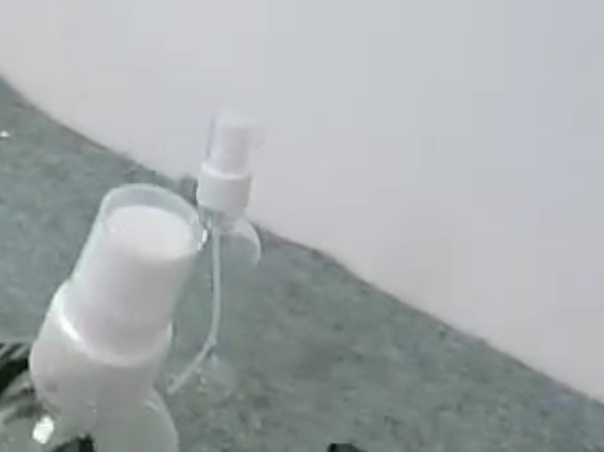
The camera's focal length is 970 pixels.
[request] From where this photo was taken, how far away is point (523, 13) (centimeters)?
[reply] 45.6 centimeters
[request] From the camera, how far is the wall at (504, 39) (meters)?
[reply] 0.465 meters
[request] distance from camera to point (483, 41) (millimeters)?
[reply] 471 millimeters
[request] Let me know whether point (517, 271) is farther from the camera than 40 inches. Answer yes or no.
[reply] No
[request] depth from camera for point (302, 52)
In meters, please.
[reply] 0.531 meters
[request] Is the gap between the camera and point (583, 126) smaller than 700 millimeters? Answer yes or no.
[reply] Yes
